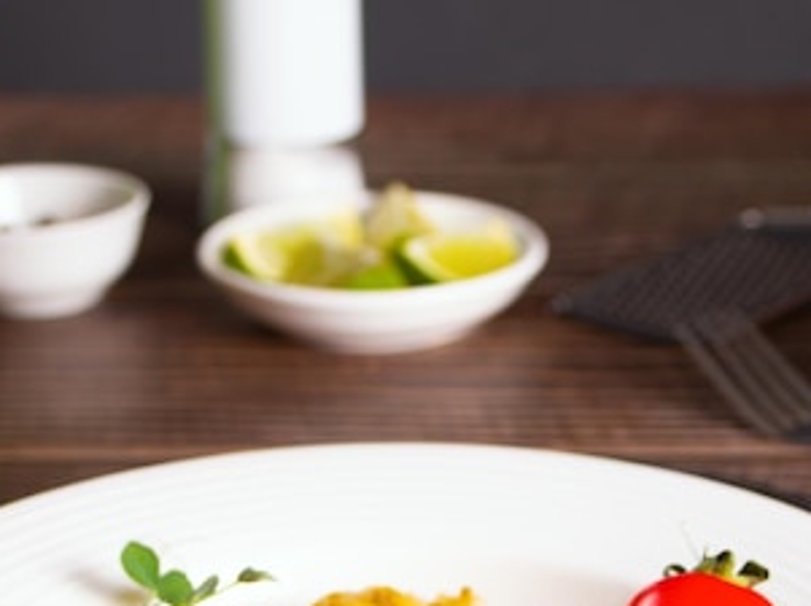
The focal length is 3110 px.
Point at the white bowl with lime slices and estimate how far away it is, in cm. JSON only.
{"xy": [373, 267], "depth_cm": 99.4}
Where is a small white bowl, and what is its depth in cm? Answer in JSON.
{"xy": [375, 305], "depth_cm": 96.7}
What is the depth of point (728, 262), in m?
1.054
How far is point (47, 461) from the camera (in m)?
0.912
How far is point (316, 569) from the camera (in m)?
0.777
